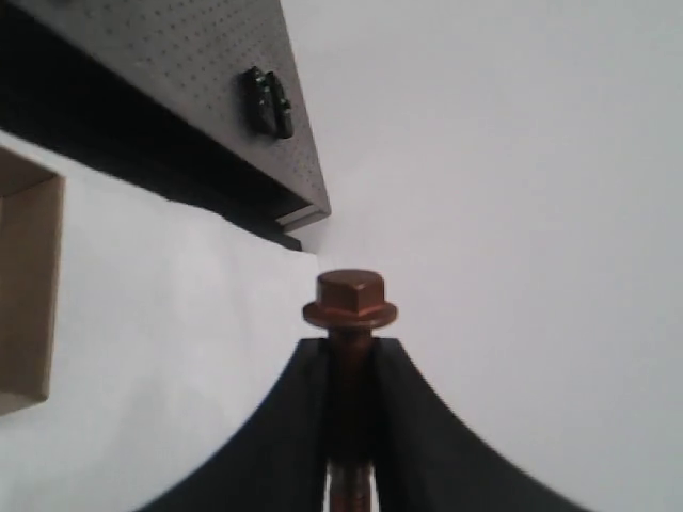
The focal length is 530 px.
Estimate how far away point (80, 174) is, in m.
0.445
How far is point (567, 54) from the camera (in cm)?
77.3
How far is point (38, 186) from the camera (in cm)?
34.6
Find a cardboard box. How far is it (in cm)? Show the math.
Pixel: (32, 191)
Endpoints: (32, 162), (32, 404)
Span in the image = 404 - 162 = 242 px
Actual span ≈ 14.9 cm
Depth = focal length × actual span / span in the image = 530 × 14.9 / 242 = 32.6 cm
